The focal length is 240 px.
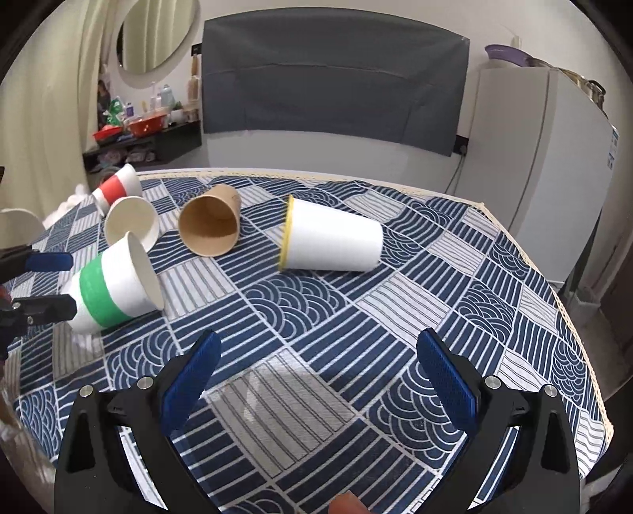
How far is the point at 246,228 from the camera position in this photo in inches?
11.85

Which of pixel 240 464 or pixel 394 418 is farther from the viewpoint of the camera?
pixel 394 418

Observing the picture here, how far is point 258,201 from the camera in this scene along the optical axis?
36.5cm

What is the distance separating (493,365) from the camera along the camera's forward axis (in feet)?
0.530

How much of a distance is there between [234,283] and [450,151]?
1.073 metres

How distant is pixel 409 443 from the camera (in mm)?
119

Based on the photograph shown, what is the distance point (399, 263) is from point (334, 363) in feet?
0.488

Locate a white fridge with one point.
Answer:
(554,158)

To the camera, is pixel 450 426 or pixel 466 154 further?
pixel 466 154

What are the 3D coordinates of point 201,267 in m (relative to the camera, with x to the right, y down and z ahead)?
(-0.121, 0.005, 0.237)

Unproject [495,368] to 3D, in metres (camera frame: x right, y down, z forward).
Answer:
(0.162, 0.095, 0.160)

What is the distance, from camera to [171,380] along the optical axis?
6.7cm

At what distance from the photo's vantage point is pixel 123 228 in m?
0.223

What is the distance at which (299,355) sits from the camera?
171mm

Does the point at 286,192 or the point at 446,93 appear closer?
the point at 286,192

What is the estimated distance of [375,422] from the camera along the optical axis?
132mm

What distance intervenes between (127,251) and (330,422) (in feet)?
0.616

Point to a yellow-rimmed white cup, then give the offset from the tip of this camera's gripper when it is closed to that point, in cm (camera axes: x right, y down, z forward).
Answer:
(330, 239), offset (1.2, -5.7, 7.9)

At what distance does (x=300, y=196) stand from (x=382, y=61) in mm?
811
